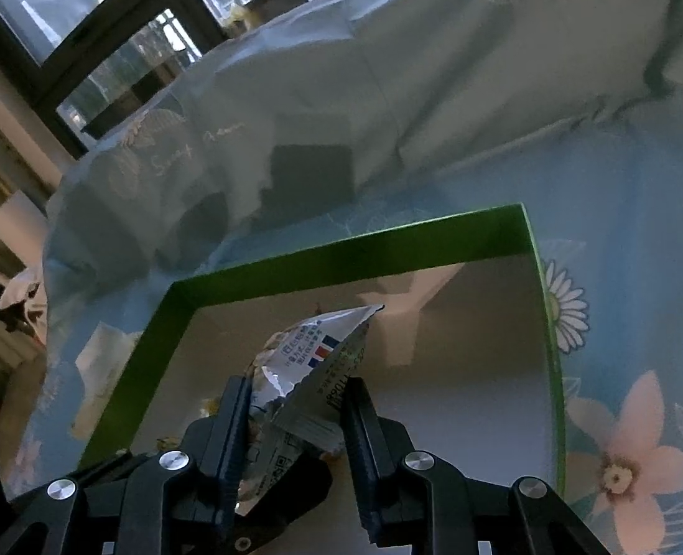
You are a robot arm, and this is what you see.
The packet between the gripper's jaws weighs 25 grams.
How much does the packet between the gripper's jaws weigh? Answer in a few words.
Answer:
25 grams
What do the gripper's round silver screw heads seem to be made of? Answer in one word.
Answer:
Metal
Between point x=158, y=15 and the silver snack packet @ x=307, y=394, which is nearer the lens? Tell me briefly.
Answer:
The silver snack packet @ x=307, y=394 is closest.
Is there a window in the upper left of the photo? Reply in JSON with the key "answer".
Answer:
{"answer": "yes"}
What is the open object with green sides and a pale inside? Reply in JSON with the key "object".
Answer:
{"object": "box"}
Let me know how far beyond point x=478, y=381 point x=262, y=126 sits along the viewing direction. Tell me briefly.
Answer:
The gap is 22.6 cm.
